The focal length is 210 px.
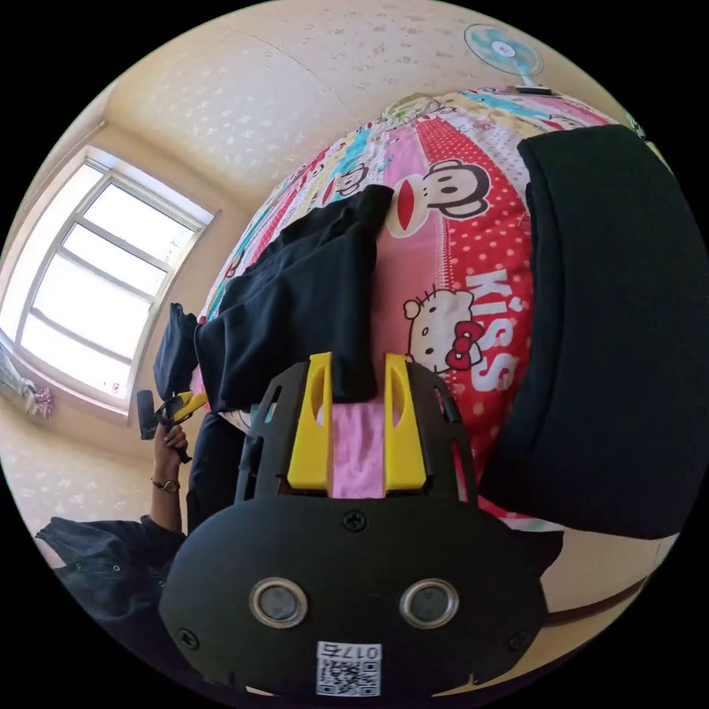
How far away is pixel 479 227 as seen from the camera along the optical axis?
0.583ft

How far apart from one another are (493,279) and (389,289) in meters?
0.11

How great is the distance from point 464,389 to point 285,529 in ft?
0.45

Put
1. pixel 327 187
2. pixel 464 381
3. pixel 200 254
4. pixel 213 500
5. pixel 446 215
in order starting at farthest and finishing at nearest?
1. pixel 200 254
2. pixel 327 187
3. pixel 213 500
4. pixel 446 215
5. pixel 464 381

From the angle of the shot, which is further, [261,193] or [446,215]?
[261,193]

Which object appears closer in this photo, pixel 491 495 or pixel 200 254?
pixel 491 495

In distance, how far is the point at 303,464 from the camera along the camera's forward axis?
0.06m

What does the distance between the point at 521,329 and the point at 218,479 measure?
0.59 m

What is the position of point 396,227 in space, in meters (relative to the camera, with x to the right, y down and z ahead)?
(0.058, -0.193, 0.257)

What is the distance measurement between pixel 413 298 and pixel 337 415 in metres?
0.14

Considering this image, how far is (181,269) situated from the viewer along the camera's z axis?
1195 millimetres

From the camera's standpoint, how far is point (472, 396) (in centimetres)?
13.0

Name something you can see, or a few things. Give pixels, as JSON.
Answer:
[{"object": "window", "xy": [96, 288]}, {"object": "black long sleeve", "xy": [310, 296]}, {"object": "large black cloth mass", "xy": [605, 332]}]

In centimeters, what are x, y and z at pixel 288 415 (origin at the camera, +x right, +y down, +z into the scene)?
(-2.7, 2.1, 8.0)

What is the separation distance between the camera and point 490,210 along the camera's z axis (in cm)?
17.5

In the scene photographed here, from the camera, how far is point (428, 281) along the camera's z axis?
18.7 centimetres

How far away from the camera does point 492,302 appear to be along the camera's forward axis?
0.14 metres

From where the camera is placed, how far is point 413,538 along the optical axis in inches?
1.56
